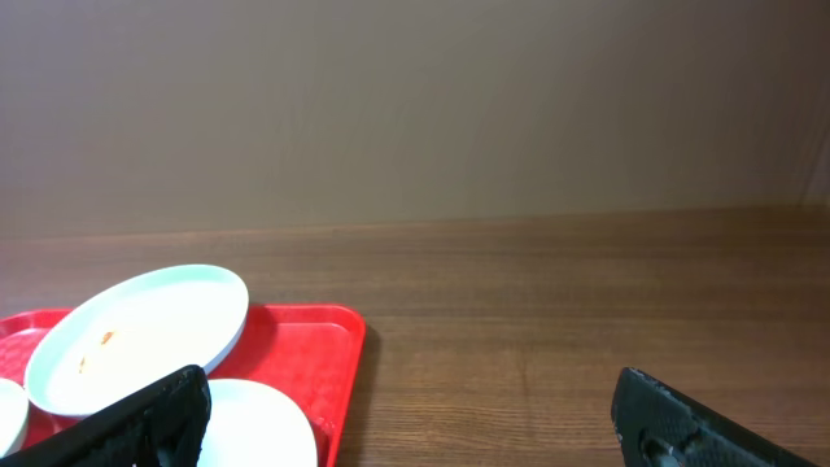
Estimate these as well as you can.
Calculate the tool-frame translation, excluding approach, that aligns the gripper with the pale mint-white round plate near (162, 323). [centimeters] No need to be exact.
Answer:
25 centimeters left, then 18 centimeters down
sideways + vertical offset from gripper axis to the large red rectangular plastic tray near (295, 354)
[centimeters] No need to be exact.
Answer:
11 centimeters left, then 18 centimeters down
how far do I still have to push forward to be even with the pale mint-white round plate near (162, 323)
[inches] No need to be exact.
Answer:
11 inches
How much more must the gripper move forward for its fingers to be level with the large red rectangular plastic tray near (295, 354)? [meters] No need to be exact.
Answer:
0.22 meters
